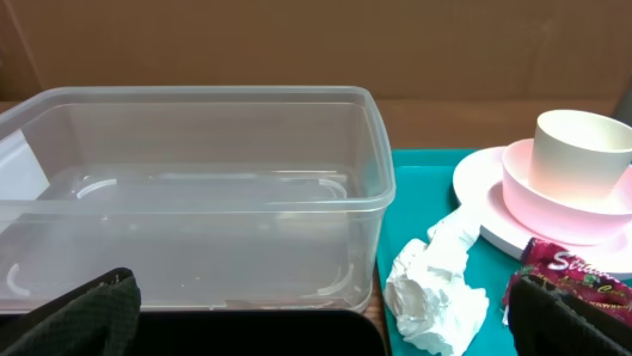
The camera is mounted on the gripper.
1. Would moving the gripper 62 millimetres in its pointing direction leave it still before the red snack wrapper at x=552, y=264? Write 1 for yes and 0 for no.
1
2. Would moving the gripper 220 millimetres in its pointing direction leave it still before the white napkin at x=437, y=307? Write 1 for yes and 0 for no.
0
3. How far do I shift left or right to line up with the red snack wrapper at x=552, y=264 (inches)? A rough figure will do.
6 inches right
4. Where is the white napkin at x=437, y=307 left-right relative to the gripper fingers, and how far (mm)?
64 millimetres right
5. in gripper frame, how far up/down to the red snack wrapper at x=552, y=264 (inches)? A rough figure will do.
4 inches down
